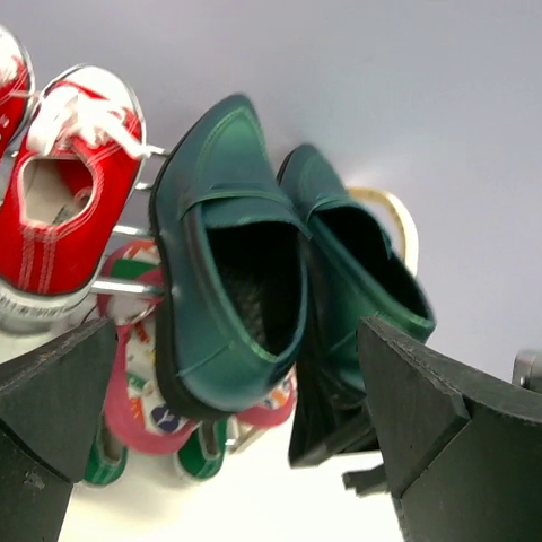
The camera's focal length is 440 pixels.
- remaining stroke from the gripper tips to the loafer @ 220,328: 6cm
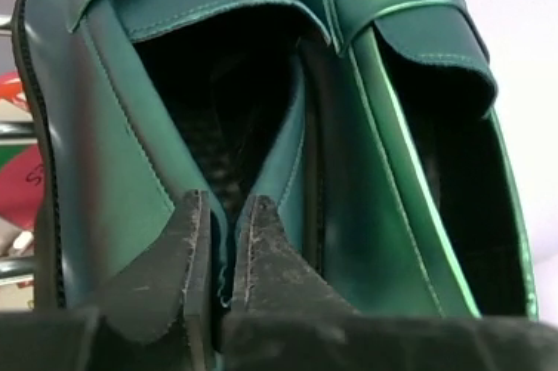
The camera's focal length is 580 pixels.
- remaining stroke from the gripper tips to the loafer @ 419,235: 2cm
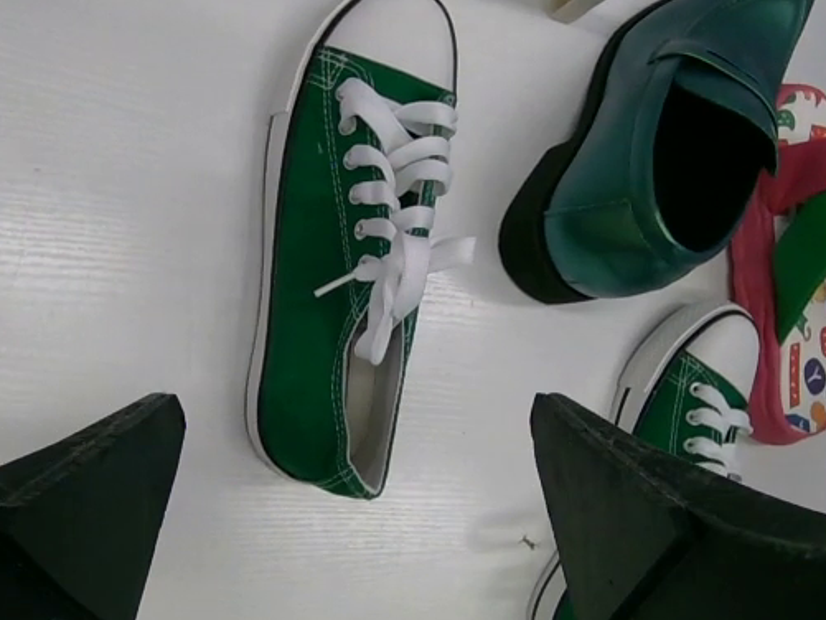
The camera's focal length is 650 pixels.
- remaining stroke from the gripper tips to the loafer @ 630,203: 16cm
